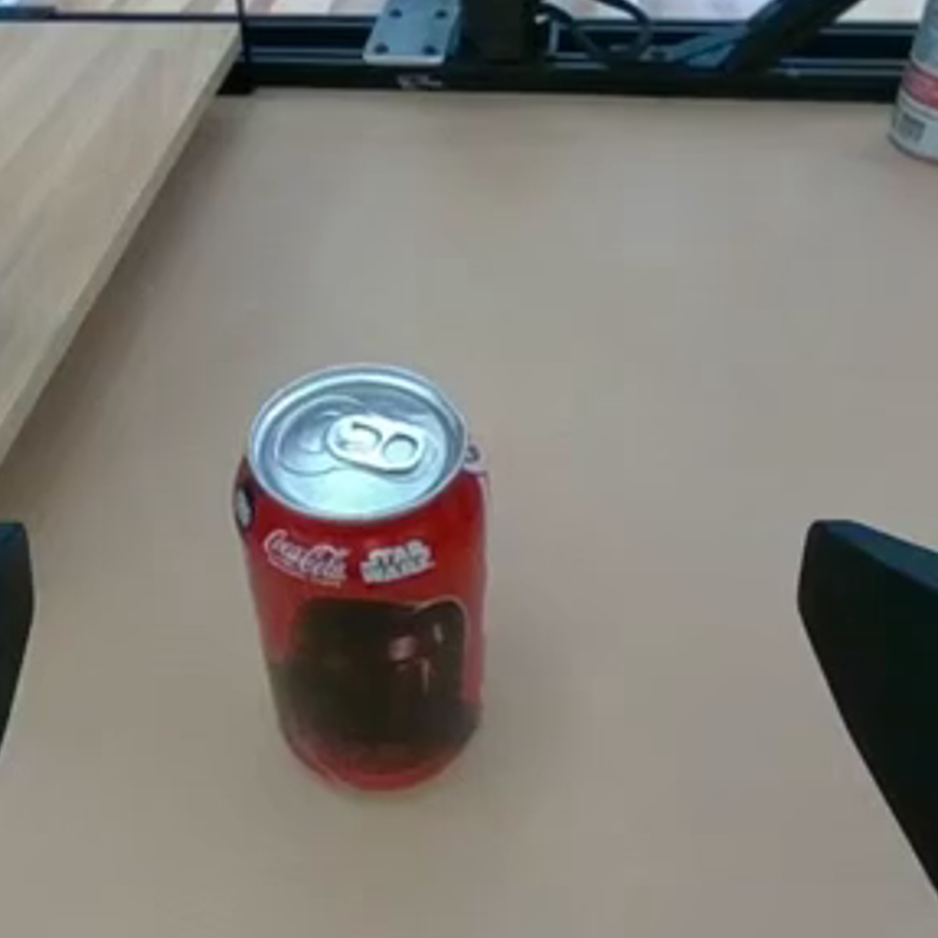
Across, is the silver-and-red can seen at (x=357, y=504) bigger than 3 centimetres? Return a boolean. true
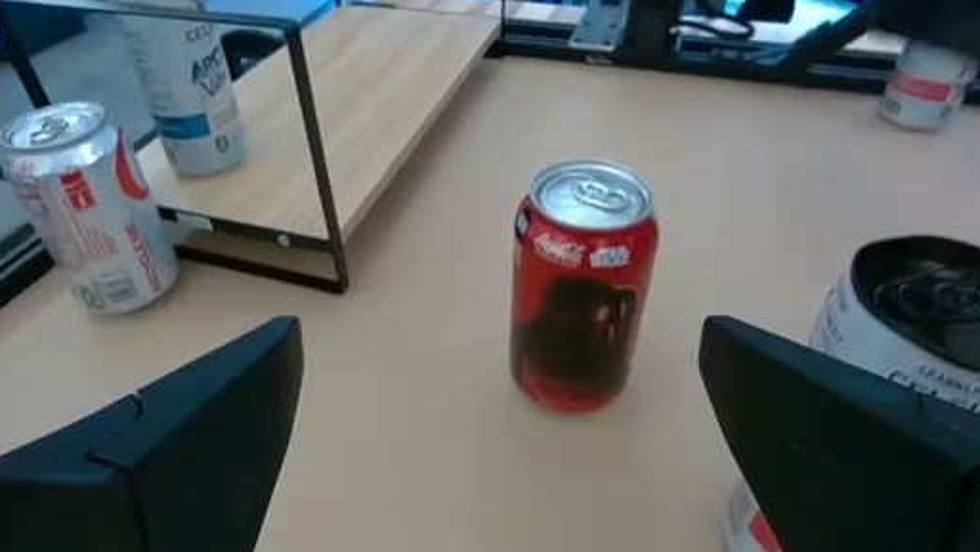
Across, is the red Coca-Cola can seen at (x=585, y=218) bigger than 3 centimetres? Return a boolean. true
